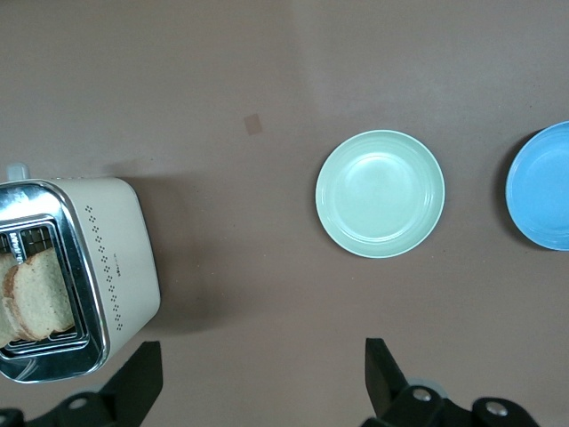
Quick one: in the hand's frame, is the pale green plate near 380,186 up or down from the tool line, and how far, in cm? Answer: 7.7 centimetres up
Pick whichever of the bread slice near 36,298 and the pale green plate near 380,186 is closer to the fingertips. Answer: The bread slice
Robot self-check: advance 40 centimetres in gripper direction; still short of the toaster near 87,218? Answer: No
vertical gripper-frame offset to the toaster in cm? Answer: 3.8 centimetres up
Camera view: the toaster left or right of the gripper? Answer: Left
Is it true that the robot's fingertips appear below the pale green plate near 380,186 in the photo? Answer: Yes
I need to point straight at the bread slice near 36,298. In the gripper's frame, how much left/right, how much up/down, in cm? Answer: 27.6 centimetres left; 5.0 centimetres down
